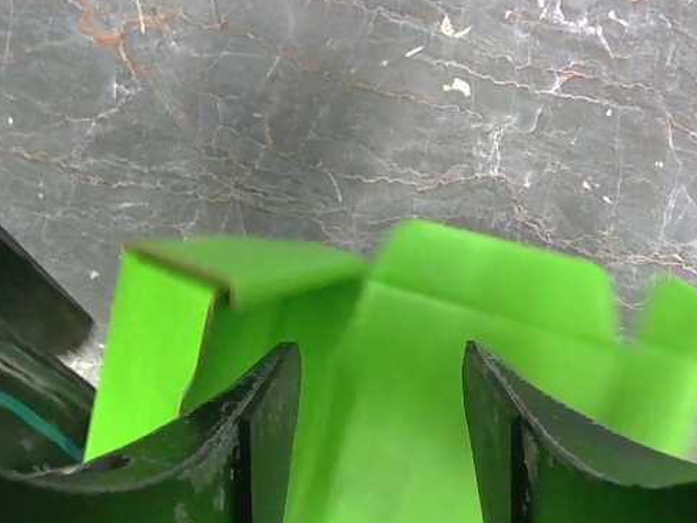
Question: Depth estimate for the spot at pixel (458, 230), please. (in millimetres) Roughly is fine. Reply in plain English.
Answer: The camera depth at the spot at pixel (458, 230) is 214 mm.

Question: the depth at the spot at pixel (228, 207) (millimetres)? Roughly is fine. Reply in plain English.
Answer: The z-distance from the camera to the spot at pixel (228, 207) is 211 mm.

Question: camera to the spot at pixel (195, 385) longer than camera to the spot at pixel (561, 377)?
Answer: No.

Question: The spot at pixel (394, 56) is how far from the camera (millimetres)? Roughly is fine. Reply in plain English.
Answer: Measured from the camera, the spot at pixel (394, 56) is 222 mm away.

